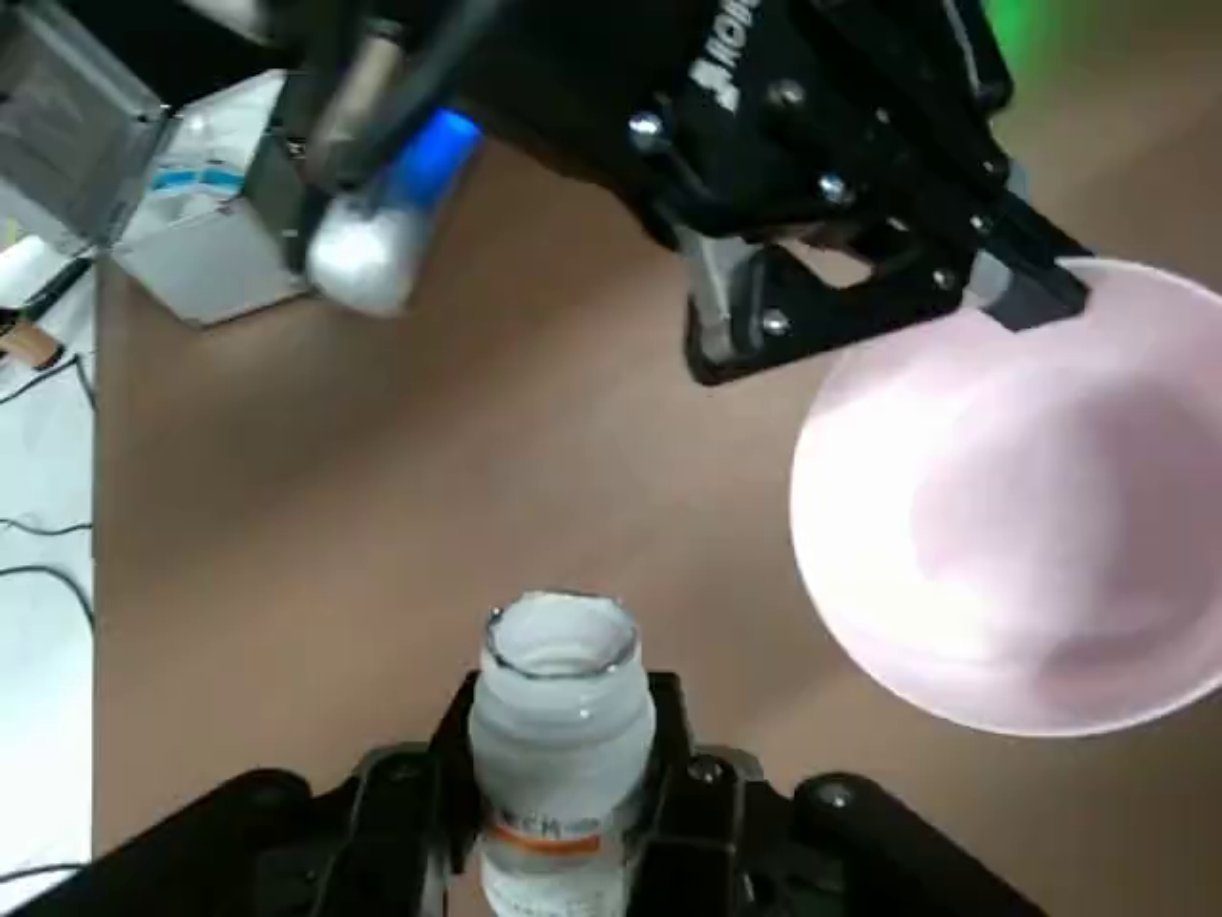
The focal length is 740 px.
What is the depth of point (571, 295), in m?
0.623
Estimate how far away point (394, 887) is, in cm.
7.8
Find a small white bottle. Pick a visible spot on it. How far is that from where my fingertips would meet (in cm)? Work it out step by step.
Where the fingertips would meet: at (575, 709), depth ~ 15.6 cm
Small white bottle: at (562, 711), depth ~ 11.7 cm
Ahead = object depth - fingertip depth = 11.7 - 15.6 = -3.9 cm
Right of the fingertips ~ 0.0 cm
Down from the fingertips ~ -1.2 cm
Distance = sqrt(ahead**2 + right**2 + down**2) = sqrt((-3.9)**2 + 0.0**2 + (-1.2)**2) = 4.1 cm
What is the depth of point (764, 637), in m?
0.414
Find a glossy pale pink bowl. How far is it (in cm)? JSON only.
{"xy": [1007, 495], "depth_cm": 26.7}
